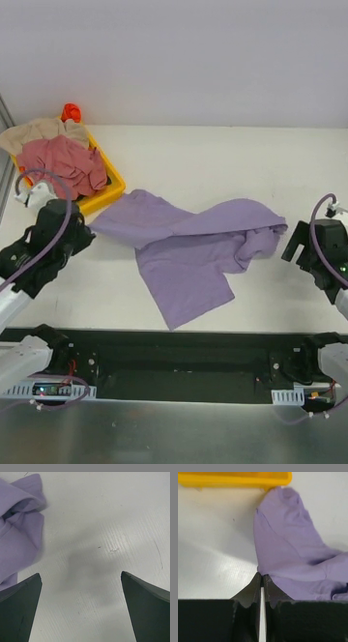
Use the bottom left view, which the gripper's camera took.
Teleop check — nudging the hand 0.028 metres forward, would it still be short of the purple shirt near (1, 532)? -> Yes
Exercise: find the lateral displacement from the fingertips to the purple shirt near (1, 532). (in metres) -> Left 0.108 metres
